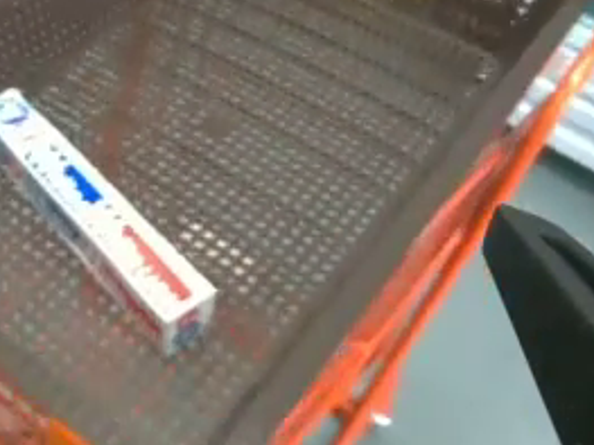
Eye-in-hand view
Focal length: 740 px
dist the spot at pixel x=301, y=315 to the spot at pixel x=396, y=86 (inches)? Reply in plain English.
The distance of the spot at pixel x=301, y=315 from the spot at pixel x=396, y=86 is about 9.1 inches.
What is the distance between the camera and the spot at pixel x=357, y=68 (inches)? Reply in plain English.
The spot at pixel x=357, y=68 lies at roughly 24.7 inches from the camera.
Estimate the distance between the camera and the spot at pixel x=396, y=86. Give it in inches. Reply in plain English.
In this image, the depth of the spot at pixel x=396, y=86 is roughly 24.4 inches.
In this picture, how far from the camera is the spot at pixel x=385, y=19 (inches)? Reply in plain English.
The spot at pixel x=385, y=19 is at a depth of 26.4 inches.
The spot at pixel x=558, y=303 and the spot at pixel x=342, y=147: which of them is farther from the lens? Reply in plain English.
Between the spot at pixel x=342, y=147 and the spot at pixel x=558, y=303, the one that lies farther from the camera is the spot at pixel x=342, y=147.
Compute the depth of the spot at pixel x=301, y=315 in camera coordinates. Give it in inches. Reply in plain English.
Seen from the camera, the spot at pixel x=301, y=315 lies at a depth of 18.9 inches.
